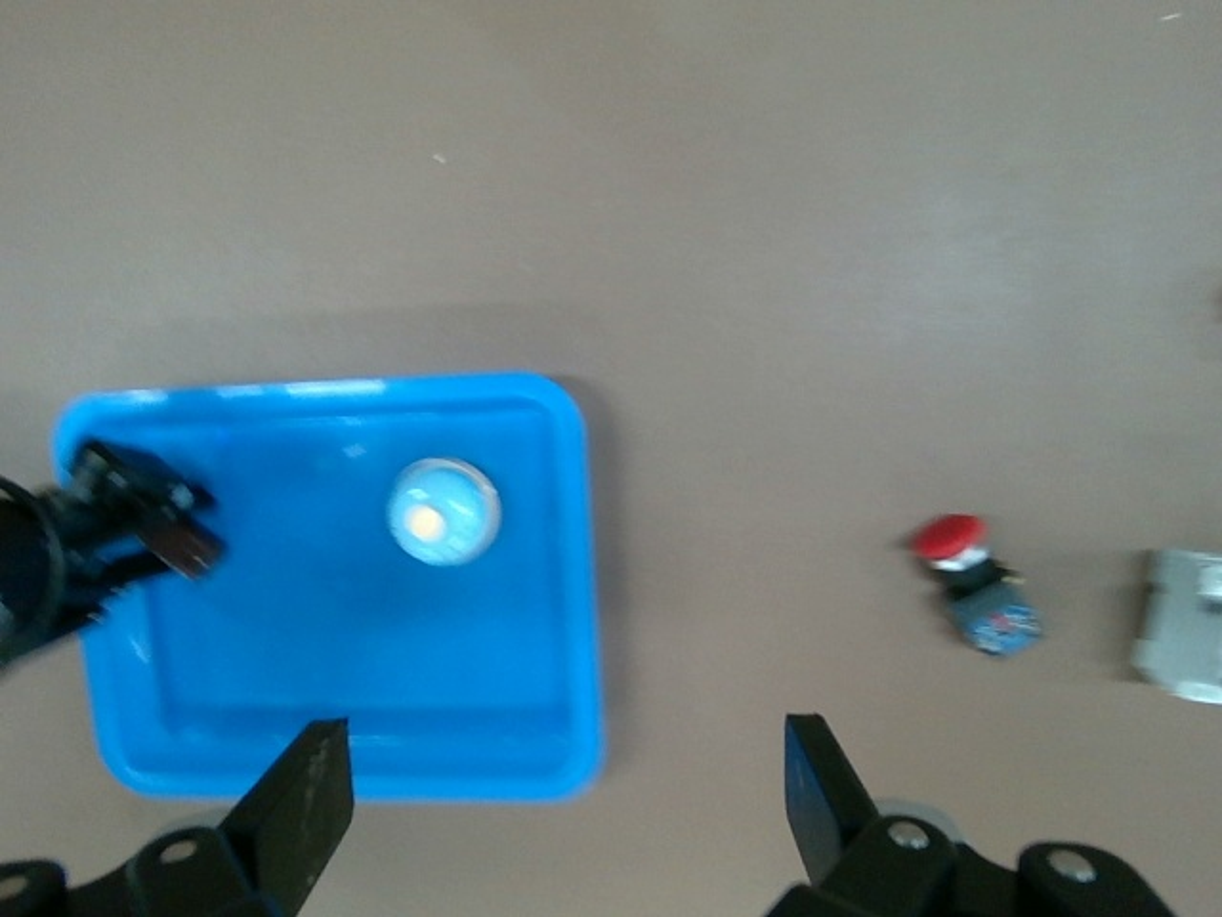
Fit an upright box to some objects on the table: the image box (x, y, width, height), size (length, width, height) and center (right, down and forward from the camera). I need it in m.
- small bottle with red cap: [913, 514, 130, 141], [0.081, 0.040, 0.031], [0.208, 0.071, 0.423] m

